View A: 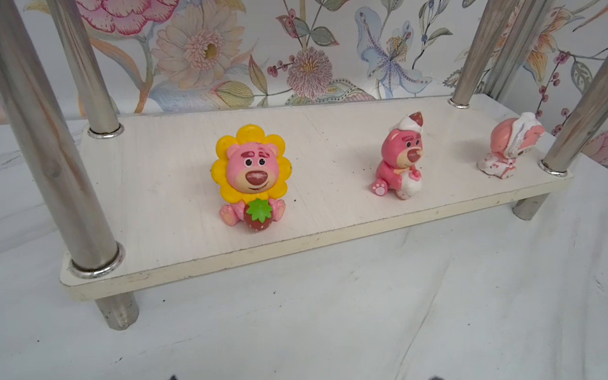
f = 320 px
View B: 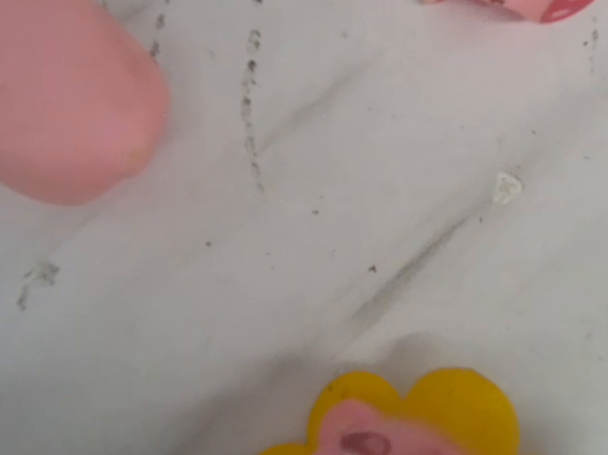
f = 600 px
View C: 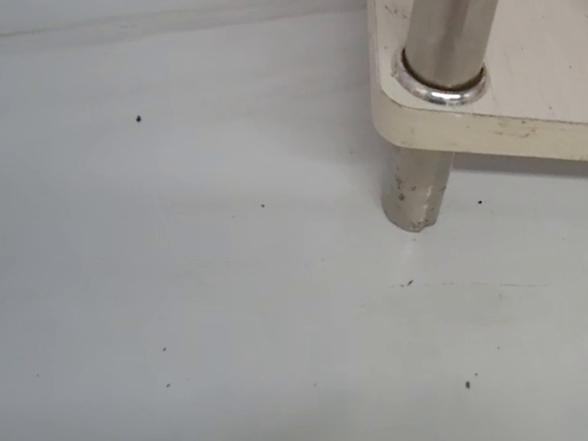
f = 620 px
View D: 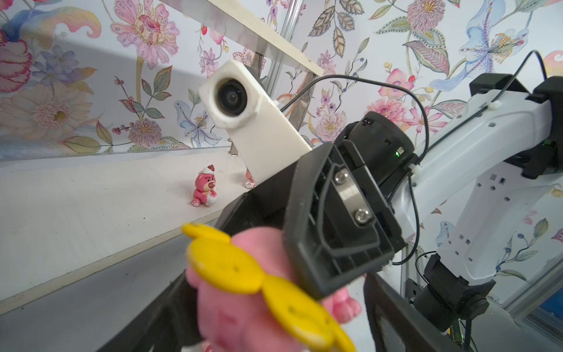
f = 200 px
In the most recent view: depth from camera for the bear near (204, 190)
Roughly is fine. 14 inches
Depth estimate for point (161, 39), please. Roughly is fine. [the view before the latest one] 12 inches
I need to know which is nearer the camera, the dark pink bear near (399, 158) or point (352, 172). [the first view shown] The dark pink bear near (399, 158)
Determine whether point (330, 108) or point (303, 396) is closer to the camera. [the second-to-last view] Point (303, 396)
